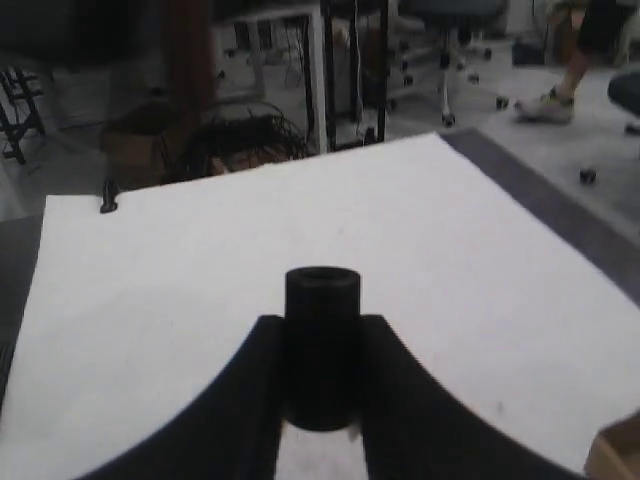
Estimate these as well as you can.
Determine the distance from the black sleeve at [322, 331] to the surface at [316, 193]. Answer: 59 cm
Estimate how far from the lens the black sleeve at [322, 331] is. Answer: 11 cm
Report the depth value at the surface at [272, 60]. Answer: 337 cm
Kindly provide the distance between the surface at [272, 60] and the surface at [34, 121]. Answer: 151 cm
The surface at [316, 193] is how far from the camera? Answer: 70 cm
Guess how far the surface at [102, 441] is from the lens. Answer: 40 cm
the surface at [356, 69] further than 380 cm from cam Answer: No
